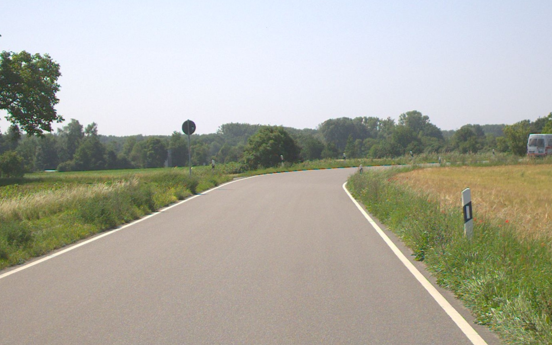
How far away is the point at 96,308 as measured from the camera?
46.4ft

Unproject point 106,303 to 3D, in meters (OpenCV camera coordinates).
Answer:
(-1.79, 1.37, 14.65)

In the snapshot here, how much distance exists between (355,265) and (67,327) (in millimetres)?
7262

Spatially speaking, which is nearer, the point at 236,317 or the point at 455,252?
the point at 236,317

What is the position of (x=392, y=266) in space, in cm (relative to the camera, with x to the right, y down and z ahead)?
(163, 130, 1928)

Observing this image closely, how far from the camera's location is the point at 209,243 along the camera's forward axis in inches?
954

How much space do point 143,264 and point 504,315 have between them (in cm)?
839

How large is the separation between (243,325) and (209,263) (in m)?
7.13

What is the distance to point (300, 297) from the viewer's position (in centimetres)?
1508

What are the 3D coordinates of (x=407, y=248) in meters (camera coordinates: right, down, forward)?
(2.16, 1.24, 22.70)

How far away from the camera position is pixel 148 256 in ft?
70.1

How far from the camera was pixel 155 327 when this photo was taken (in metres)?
12.4

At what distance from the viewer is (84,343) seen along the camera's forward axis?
1145cm

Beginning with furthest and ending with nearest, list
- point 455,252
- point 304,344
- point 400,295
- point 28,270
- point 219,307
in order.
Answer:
point 28,270 > point 455,252 > point 400,295 > point 219,307 > point 304,344

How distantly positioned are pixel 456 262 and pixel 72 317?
464 cm

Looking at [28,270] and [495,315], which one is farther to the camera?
[28,270]

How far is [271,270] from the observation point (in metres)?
18.5

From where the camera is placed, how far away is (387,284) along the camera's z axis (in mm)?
16458

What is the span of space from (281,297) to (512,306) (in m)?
3.40

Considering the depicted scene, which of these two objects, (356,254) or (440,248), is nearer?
(440,248)

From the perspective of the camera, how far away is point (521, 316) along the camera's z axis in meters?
11.5

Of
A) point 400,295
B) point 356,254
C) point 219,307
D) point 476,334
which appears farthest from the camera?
point 356,254

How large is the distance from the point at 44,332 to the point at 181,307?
226 centimetres
